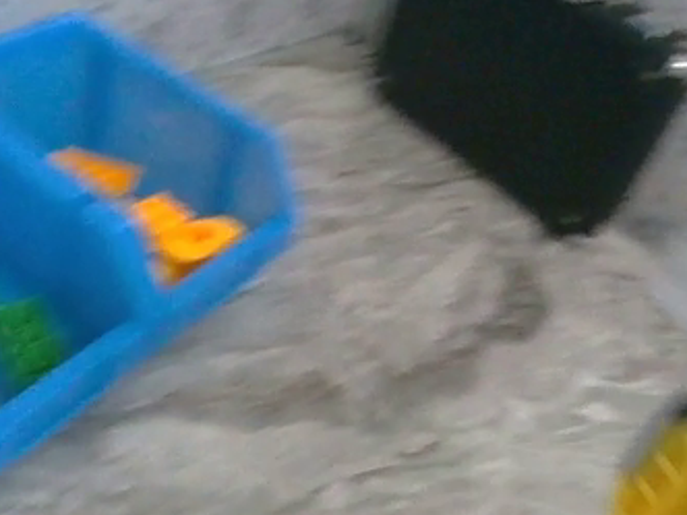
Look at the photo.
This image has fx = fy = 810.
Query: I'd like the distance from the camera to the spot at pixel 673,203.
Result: Approximately 859 millimetres.
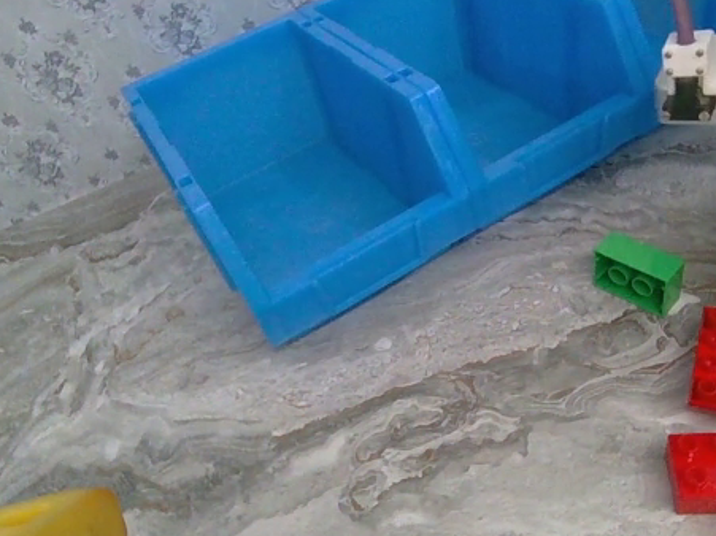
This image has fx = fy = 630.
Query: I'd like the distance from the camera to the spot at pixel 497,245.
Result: Approximately 428 millimetres.
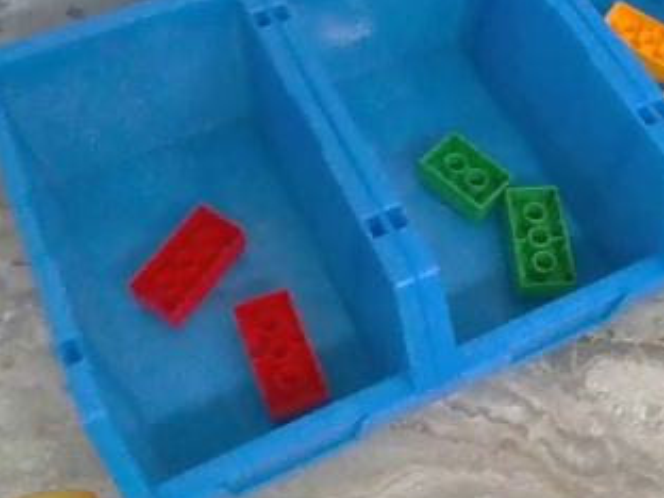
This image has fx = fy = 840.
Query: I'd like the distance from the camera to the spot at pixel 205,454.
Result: Approximately 443 millimetres.
